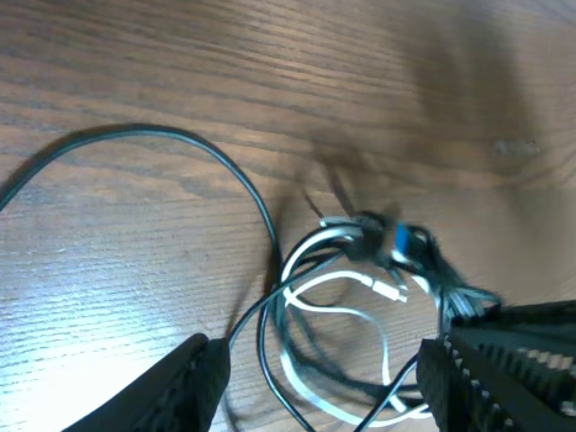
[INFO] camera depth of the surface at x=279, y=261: 27.6 centimetres
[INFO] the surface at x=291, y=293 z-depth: 28.1 centimetres
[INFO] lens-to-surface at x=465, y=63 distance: 35.5 centimetres
